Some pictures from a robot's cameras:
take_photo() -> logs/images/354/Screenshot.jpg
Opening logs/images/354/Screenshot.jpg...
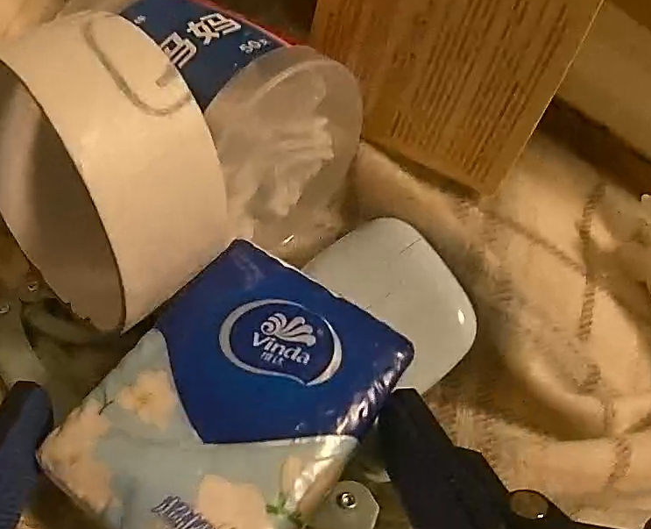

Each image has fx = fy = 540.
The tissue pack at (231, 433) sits 98 mm from the camera.
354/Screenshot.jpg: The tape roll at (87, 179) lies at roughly 88 mm from the camera.
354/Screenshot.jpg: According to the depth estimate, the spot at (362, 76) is 157 mm from the camera.
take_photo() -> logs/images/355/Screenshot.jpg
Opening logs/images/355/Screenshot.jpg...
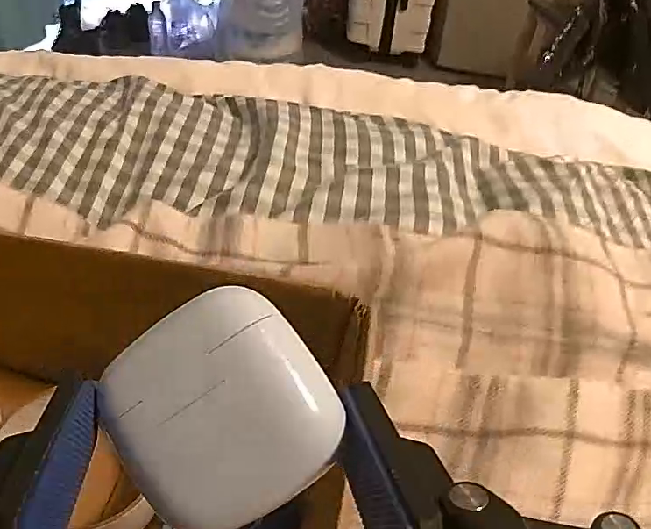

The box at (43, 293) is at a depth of 208 mm.
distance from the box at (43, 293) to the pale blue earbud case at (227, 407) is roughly 143 mm
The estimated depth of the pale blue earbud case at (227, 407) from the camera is 107 mm.
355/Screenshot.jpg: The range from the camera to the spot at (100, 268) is 198 mm.
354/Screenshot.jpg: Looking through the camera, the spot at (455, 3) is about 131 mm away.
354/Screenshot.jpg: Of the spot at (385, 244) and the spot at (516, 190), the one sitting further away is the spot at (516, 190).
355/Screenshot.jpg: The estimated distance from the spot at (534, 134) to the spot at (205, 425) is 556 mm.
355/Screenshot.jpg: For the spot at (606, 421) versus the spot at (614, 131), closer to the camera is the spot at (606, 421).
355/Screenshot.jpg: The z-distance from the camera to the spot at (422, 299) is 282 mm.
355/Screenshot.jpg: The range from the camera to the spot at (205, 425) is 106 mm.
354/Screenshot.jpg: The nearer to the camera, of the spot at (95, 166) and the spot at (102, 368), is the spot at (95, 166).
